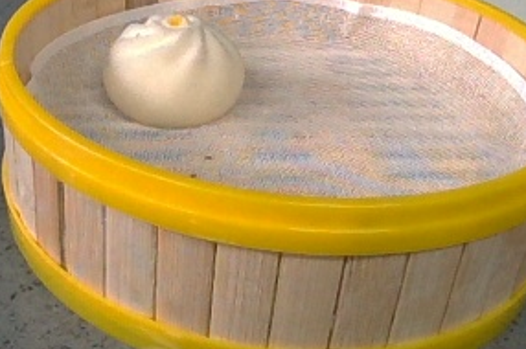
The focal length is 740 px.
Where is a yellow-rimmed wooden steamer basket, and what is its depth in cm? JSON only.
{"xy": [293, 237], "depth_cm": 19.3}
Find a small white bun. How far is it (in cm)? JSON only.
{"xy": [173, 68], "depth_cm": 28.7}
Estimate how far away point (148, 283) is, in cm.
21.7
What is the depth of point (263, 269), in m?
0.200
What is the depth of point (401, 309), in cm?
21.2
